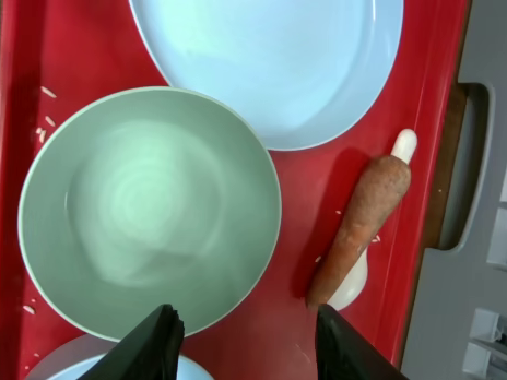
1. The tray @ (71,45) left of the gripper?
Yes
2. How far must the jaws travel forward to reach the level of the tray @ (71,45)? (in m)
0.119 metres
